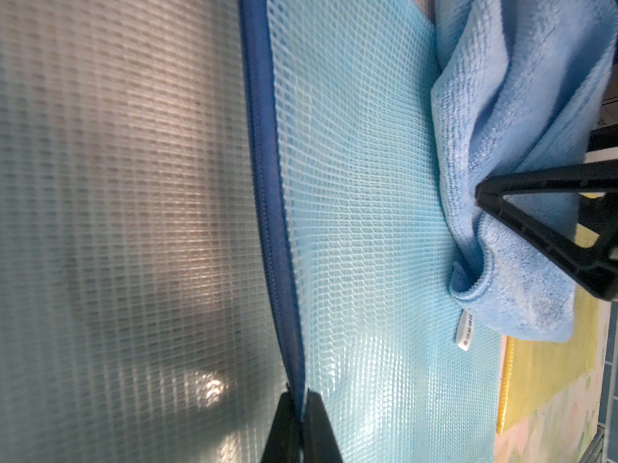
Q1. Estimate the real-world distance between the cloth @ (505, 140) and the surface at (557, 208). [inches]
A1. around 1.7 inches

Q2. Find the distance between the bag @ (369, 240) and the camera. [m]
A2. around 0.119 metres

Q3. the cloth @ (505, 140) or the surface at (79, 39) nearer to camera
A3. the surface at (79, 39)

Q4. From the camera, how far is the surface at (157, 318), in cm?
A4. around 7.7 centimetres

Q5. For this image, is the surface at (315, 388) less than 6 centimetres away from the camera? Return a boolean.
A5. false

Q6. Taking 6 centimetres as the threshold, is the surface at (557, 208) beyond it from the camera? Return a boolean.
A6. true

